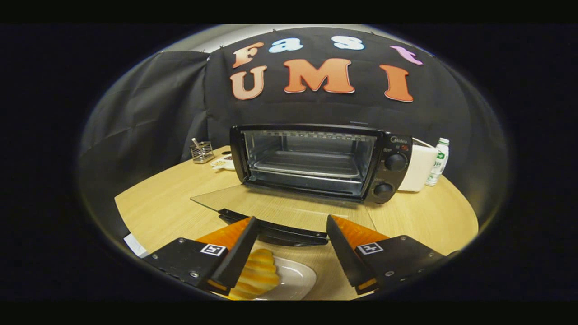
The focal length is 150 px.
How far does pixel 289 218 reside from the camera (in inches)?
11.20

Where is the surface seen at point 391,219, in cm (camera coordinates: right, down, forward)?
(20.9, 13.1, 23.5)

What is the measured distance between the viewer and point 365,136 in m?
0.23

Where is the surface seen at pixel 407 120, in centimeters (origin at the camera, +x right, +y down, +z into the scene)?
(55.6, -25.2, 50.5)

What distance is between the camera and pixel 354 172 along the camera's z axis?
0.30 m

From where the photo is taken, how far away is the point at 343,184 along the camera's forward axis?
0.29m

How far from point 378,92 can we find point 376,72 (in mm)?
119

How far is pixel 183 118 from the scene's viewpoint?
0.81m

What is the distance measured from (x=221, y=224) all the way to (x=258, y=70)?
2.820 feet

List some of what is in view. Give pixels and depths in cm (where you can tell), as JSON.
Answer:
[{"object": "white box", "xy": [420, 168]}, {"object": "wire basket", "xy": [202, 152]}, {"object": "small white dish", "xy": [223, 163], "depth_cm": 62.7}, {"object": "white card", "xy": [135, 246]}, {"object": "plastic bottle", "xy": [438, 161]}, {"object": "white plate", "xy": [295, 280]}]

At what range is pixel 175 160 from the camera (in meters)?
0.88

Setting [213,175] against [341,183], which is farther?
[213,175]

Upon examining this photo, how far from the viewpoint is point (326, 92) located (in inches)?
23.72

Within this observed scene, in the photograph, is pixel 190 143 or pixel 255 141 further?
pixel 190 143

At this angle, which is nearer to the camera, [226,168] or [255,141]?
[255,141]

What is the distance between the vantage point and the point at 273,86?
26.53 inches

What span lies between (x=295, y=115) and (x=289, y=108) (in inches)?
2.26

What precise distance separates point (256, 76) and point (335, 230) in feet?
2.93
